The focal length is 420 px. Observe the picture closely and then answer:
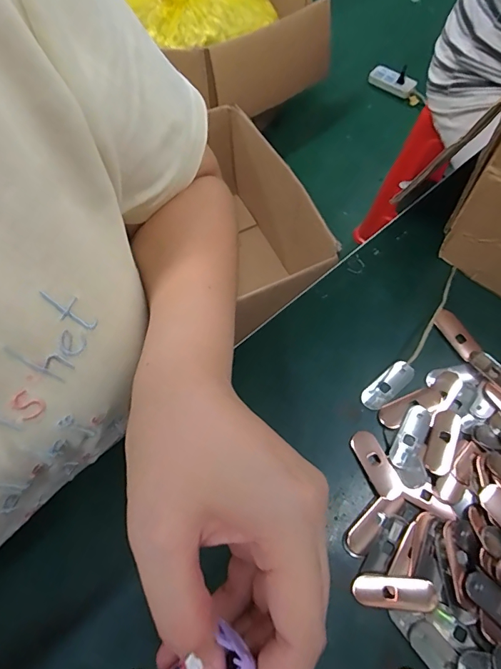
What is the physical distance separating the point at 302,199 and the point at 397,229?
0.573 metres

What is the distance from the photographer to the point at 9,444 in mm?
206

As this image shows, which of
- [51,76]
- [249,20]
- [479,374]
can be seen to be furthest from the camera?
[249,20]

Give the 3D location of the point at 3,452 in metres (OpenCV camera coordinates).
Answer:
(-0.121, 0.058, 0.207)

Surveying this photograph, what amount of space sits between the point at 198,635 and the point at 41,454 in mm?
136

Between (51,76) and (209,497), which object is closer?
(209,497)

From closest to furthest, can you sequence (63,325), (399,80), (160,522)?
1. (160,522)
2. (63,325)
3. (399,80)

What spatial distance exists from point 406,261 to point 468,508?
0.688 ft

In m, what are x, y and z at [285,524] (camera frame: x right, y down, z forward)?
(0.011, 0.061, 0.134)

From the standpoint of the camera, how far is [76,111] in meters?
0.180

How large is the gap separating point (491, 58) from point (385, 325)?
0.601m

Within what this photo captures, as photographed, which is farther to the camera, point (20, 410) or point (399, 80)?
point (399, 80)

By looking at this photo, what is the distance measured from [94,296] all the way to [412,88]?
155.0 cm

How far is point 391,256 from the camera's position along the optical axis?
38.8 centimetres

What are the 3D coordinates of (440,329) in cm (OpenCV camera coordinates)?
(15.9, -0.4, 35.3)

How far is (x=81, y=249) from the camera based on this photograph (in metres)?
0.197

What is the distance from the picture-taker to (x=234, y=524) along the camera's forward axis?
13.7 centimetres

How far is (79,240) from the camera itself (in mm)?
195

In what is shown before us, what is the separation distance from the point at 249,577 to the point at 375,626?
0.504 feet

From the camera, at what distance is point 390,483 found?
0.981ft

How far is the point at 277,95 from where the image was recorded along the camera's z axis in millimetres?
1254

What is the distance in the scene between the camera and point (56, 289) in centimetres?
18.8

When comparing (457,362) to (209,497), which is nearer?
(209,497)
